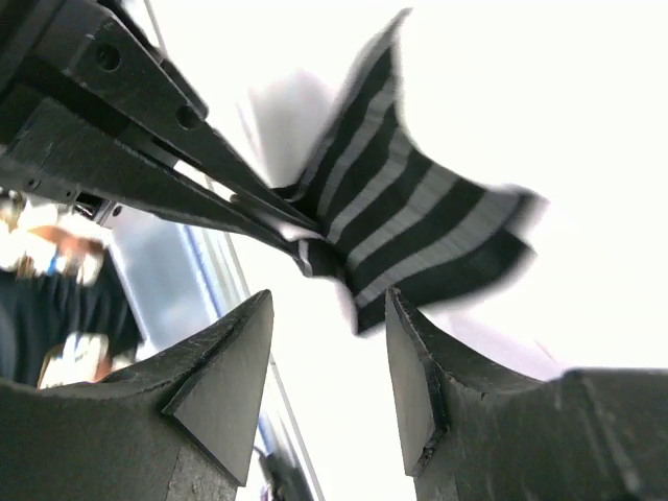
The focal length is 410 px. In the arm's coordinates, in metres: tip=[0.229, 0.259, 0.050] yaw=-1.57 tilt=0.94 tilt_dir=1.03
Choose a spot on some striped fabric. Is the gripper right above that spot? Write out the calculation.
Striped fabric: pixel (407, 224)
Where the gripper would land: (395, 269)
Error right in the picture ≈ 0.004 m
Error up in the picture ≈ 0.021 m
Picture right, in the arm's axes = (cos(yaw), sin(yaw)) = (cos(-1.57), sin(-1.57)) = (0.001, -1.000)
Picture up, in the arm's axes = (-sin(yaw), cos(yaw)) = (1.000, 0.001)
Move = error right · picture right + error up · picture up = 0.004 · (0.001, -1.000) + 0.021 · (1.000, 0.001) = (0.021, -0.004) m
New position = tip + move = (0.229, 0.259) + (0.021, -0.004) = (0.250, 0.255) m
Distance to move = √(0.021² + (-0.004)²) = 0.021 m
Lined up (within 0.02 m)? 0.021 ≥ 0.02, so no
